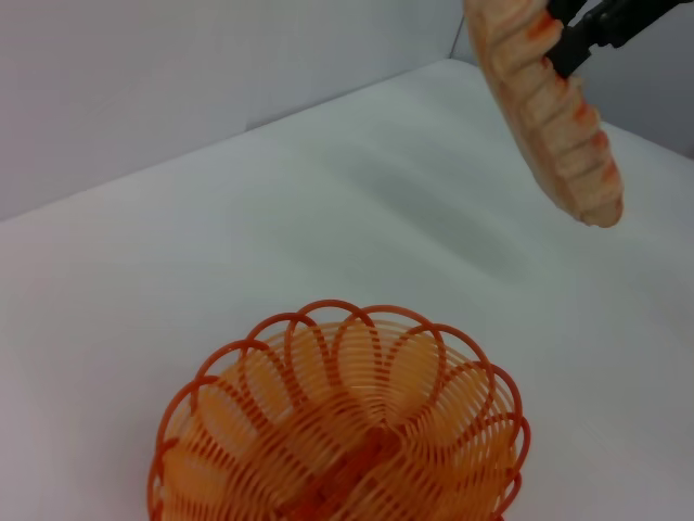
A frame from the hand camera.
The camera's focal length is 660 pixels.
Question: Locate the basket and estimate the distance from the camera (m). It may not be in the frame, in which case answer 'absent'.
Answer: (342, 435), 0.311 m

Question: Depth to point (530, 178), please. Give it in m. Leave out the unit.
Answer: 0.596

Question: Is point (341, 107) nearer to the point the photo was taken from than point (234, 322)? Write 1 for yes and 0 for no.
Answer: 0

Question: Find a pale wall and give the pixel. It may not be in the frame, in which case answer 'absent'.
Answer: (164, 76)

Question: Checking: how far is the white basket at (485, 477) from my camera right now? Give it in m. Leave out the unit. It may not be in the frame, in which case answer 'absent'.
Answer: absent

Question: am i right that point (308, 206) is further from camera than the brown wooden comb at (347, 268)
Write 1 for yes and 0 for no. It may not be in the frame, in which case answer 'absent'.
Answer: absent

